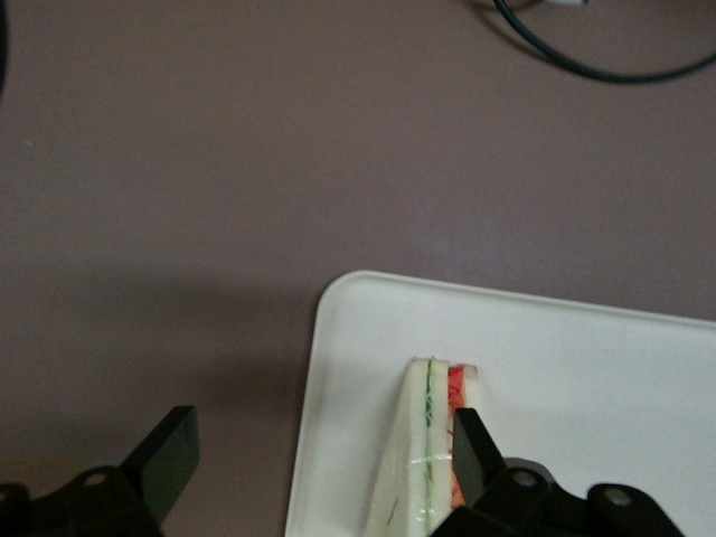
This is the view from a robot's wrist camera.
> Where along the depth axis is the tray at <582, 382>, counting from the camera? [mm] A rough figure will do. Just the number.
324
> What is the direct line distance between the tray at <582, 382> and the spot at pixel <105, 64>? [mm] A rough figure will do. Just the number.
421
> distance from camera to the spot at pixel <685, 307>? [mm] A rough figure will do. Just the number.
329
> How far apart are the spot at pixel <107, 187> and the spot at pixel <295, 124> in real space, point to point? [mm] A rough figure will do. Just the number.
143
